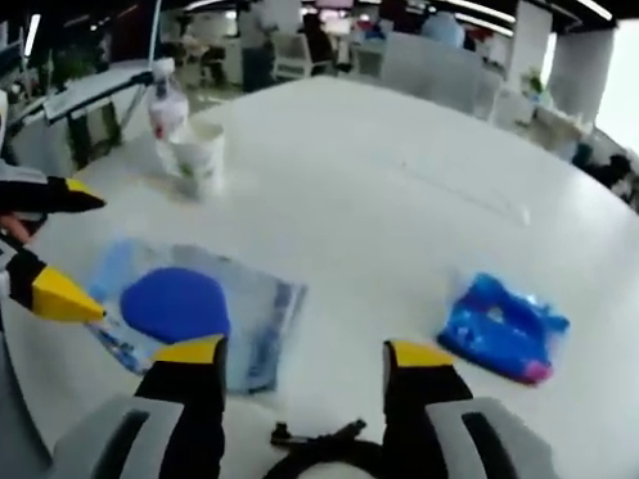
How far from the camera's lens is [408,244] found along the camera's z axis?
298mm

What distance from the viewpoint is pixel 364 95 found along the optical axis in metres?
0.755

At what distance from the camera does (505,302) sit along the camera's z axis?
0.208 metres

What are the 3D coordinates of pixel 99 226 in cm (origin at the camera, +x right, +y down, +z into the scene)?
(-28.9, -1.2, 27.5)

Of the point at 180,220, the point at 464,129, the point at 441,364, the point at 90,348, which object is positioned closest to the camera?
the point at 441,364

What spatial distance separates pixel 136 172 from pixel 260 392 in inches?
15.52

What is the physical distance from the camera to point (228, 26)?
367.8 cm

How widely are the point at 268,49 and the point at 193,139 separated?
10.571 feet

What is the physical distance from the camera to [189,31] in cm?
301.0

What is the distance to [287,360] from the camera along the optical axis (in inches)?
7.74

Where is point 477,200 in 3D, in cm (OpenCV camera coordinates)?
(25.2, -5.7, 37.8)

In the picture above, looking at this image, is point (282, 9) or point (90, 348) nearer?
point (90, 348)

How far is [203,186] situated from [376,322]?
0.258 metres

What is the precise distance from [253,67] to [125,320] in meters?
3.607

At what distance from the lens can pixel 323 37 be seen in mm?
2340

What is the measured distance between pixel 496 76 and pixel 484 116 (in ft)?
1.126

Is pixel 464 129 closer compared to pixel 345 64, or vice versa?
pixel 464 129

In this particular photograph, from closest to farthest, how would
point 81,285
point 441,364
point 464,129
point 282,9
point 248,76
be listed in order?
point 441,364 < point 81,285 < point 464,129 < point 248,76 < point 282,9

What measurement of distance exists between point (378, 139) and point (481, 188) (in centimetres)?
22.0

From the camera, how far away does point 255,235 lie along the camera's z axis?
29.0cm

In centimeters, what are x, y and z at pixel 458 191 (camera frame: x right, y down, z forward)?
(22.2, -7.2, 39.0)

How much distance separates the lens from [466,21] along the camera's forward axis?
11.025 ft

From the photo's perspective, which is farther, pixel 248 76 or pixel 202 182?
pixel 248 76
